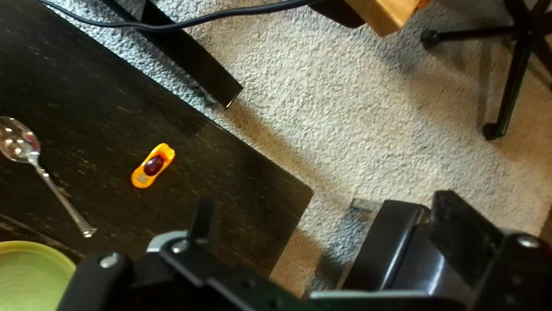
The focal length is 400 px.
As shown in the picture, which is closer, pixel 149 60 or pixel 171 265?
pixel 171 265

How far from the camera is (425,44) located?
4.306 ft

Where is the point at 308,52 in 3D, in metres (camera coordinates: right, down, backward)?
(0.092, -0.296, -1.150)

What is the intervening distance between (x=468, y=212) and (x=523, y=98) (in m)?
1.595

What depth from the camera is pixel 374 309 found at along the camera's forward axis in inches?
3.67

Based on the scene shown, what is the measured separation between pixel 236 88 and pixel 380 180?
0.561 meters

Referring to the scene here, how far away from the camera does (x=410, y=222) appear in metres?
0.945

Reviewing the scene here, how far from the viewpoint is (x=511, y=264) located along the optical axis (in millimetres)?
102

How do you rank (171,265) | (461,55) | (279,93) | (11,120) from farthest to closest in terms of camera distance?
(461,55) → (279,93) → (11,120) → (171,265)

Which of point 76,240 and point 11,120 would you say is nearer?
point 11,120

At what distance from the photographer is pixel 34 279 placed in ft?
1.735

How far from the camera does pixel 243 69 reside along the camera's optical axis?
1081mm

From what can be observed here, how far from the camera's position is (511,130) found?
1460mm

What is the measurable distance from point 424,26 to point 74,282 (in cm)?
140.2

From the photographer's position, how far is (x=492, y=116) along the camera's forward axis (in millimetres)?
1424

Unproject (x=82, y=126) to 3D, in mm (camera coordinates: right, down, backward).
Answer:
(-274, -41, -547)

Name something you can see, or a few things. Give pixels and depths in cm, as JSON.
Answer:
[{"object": "dark table", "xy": [80, 83], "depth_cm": 54.7}, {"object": "spoon", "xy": [31, 156], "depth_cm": 50.8}]

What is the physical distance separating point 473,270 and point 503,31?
1.447 meters
